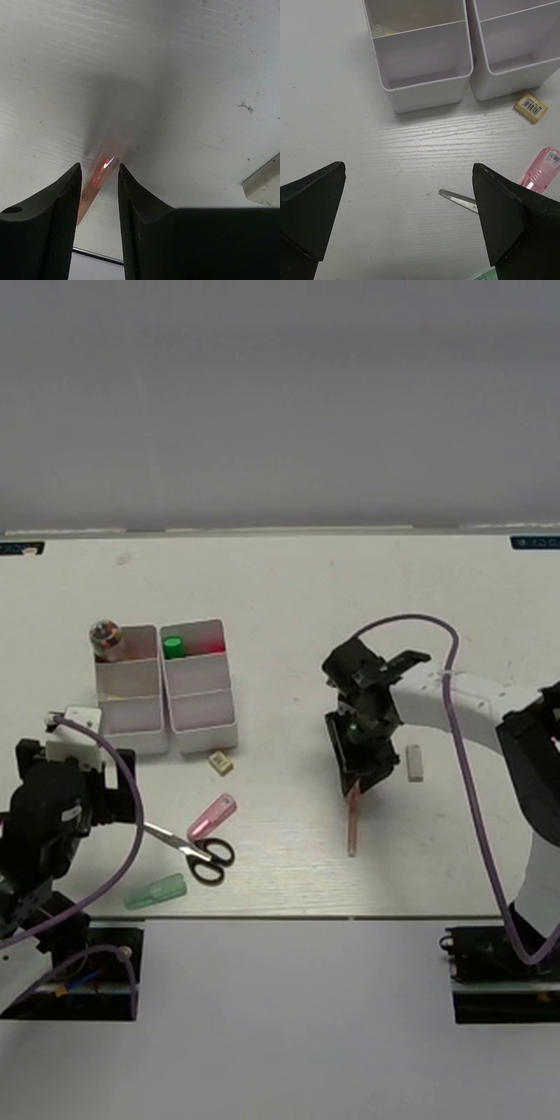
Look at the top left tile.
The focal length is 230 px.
the pale eraser at (269,178) lateral side = right
lateral correction for the thin pink stick at (91,192) (inches; use signs: + is right) = -0.3
